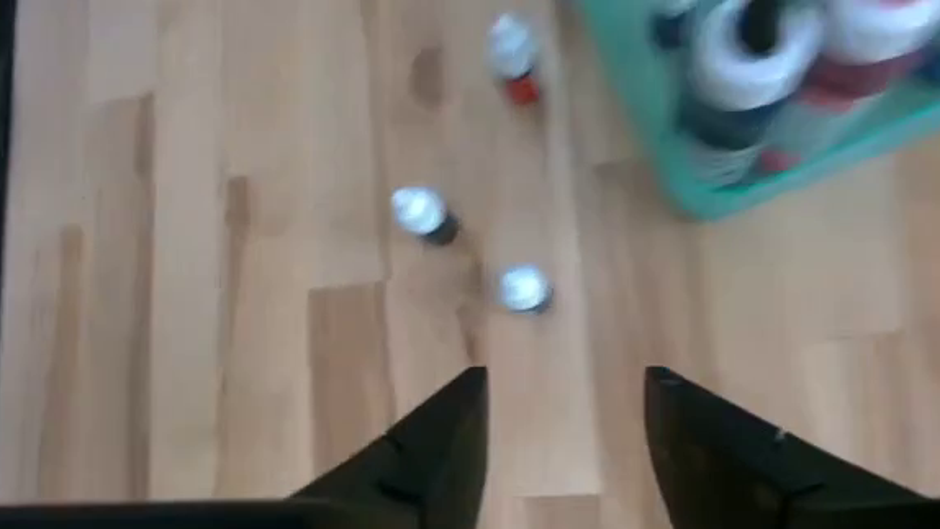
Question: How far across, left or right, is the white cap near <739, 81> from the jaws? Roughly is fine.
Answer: 0.05 metres to the right

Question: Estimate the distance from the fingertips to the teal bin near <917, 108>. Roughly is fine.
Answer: 0.21 metres

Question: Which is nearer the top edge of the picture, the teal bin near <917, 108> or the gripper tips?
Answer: the teal bin near <917, 108>

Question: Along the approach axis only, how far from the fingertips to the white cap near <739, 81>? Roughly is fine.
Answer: 0.06 metres

